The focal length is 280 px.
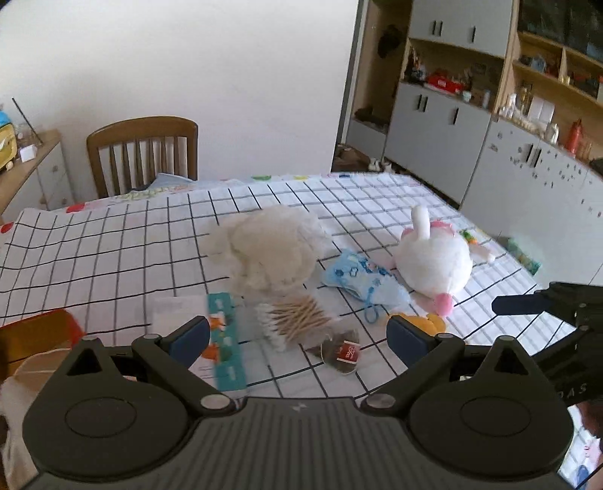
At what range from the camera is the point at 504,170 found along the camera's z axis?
155.1 centimetres

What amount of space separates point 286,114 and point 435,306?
3.641 feet

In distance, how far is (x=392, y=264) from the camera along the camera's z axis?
394 millimetres

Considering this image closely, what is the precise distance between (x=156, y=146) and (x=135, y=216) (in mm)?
679

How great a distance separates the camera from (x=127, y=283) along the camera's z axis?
0.302 meters

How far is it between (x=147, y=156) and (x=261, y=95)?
20.98 inches

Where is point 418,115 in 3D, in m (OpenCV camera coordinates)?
(1.043, -1.178, 2.095)

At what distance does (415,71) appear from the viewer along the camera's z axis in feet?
6.604

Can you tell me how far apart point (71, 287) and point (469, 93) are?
2.499 meters

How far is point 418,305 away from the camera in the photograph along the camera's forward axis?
0.332 m

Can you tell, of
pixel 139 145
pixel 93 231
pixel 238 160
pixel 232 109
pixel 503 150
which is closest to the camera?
pixel 93 231

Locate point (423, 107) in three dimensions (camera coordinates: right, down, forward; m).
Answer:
(1.070, -1.229, 2.025)

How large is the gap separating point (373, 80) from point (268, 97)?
2.216 m

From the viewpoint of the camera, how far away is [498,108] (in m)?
1.465

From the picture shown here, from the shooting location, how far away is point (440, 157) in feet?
6.674

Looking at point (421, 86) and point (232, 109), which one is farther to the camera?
point (421, 86)

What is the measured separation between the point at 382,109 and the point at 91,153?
2.734 meters

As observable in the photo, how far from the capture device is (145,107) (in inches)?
34.14

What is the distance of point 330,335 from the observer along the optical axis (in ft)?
0.860

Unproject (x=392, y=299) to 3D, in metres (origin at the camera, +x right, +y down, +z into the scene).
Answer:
(0.111, 0.058, 0.319)

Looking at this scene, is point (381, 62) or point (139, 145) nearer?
point (139, 145)

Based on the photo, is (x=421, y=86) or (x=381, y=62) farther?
(x=381, y=62)

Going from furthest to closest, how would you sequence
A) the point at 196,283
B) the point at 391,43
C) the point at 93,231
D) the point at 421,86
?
the point at 391,43 → the point at 421,86 → the point at 93,231 → the point at 196,283
